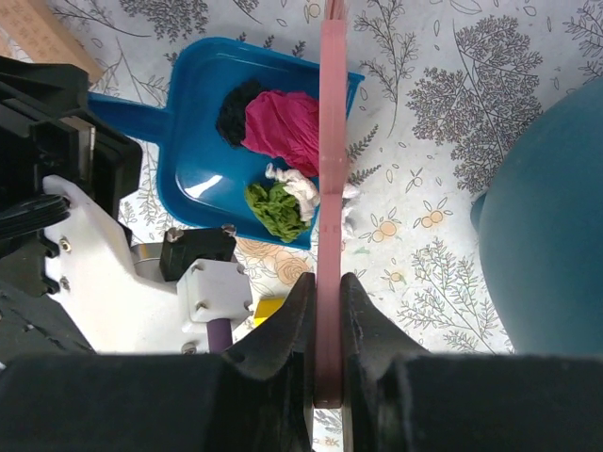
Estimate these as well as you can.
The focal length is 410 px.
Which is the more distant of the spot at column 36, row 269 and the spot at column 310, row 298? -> the spot at column 36, row 269
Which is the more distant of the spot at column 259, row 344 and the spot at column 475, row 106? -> the spot at column 475, row 106
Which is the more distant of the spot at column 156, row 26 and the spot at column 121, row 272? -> the spot at column 156, row 26
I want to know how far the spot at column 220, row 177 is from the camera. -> 287 mm
